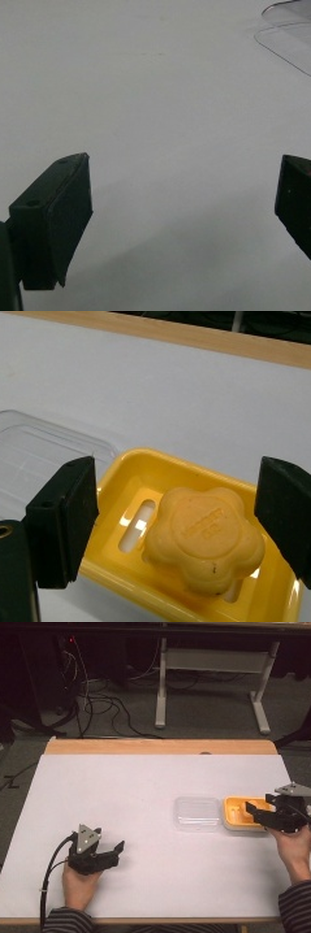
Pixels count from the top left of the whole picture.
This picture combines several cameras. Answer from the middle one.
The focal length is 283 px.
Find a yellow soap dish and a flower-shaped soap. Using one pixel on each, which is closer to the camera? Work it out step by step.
Yellow soap dish: at (137, 481), depth: about 20.7 cm
Flower-shaped soap: at (206, 537), depth: about 14.7 cm
Comparison: 14.7 < 20.7
Answer: flower-shaped soap
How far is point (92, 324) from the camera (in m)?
0.404
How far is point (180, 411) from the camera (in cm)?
27.2
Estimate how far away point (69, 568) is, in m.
0.073
